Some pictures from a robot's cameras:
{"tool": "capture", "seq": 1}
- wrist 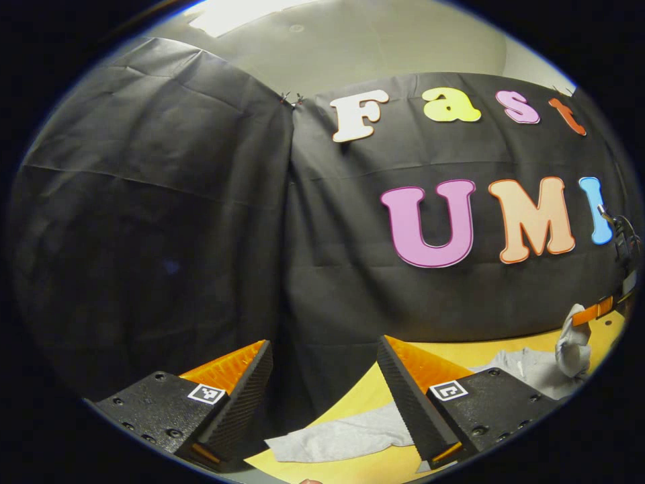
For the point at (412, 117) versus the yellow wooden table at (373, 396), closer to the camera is the yellow wooden table at (373, 396).
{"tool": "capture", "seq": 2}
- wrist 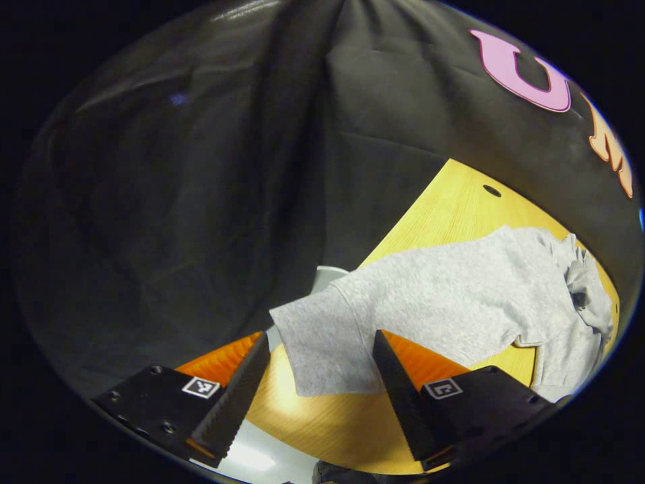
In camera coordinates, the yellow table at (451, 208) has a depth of 12.5 in.
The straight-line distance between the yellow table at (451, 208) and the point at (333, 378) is 13.3 in.
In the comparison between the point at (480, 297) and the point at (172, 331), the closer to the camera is the point at (480, 297).
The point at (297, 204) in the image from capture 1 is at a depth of 32.9 in.
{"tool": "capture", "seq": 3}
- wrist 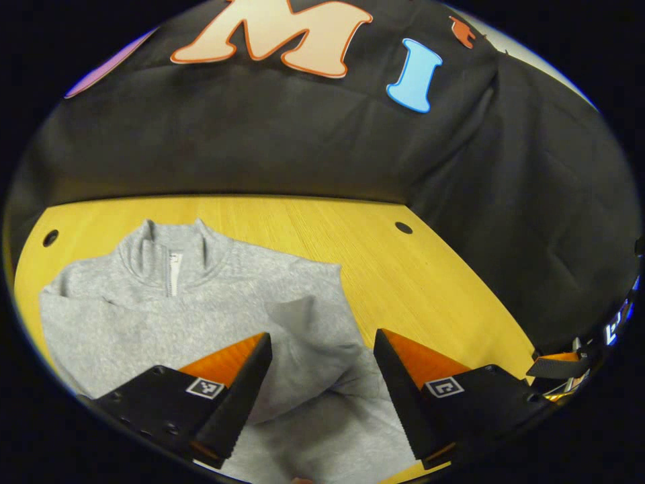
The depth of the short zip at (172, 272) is 9.8 in.
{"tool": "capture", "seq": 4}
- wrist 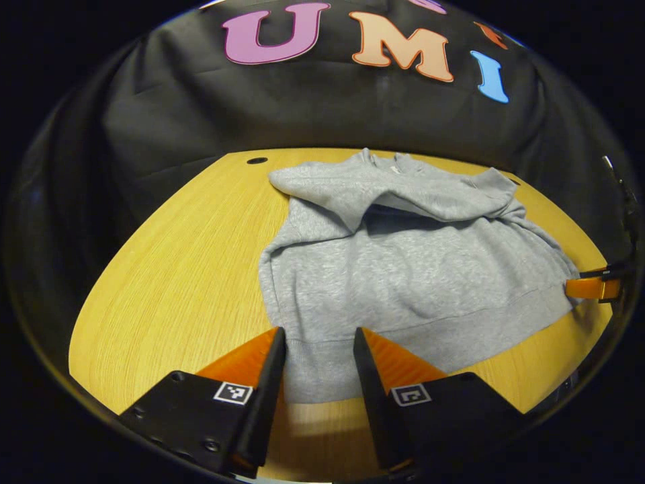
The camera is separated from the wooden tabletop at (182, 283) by 7.2 in.
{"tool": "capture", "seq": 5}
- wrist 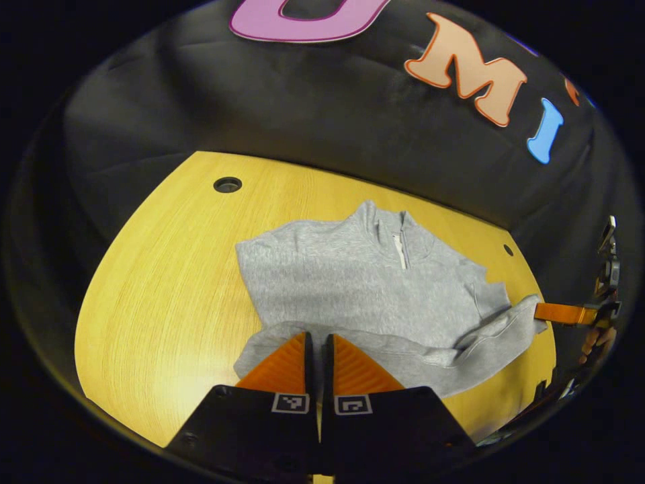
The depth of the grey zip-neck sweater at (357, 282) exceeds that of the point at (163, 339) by 4.0 in.
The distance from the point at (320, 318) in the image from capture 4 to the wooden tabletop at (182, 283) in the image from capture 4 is 5.7 in.
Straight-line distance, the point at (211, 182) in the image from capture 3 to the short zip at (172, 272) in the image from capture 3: 9.5 in.
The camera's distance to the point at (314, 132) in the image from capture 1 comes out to 32.6 in.
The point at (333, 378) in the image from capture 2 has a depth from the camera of 4.8 in.
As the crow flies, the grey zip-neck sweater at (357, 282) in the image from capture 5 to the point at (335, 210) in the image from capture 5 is 6.8 in.
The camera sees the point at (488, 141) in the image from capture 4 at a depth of 19.7 in.
